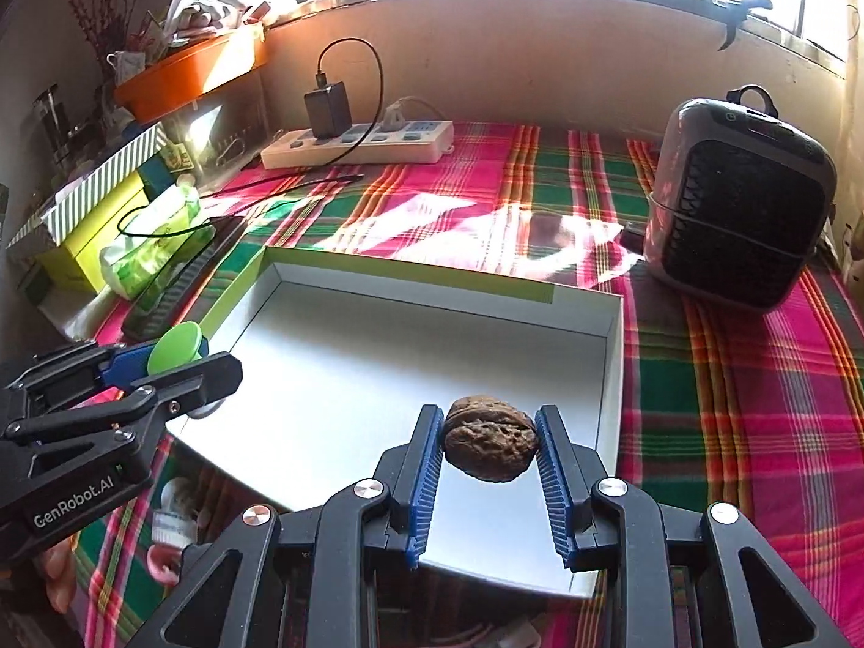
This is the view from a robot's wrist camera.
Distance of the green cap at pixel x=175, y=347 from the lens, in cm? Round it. Approximately 12cm.
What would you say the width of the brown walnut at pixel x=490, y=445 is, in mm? About 29mm.
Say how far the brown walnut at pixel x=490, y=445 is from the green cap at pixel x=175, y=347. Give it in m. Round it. It's about 0.14m.
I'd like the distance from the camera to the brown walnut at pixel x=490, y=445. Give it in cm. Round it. About 10cm.
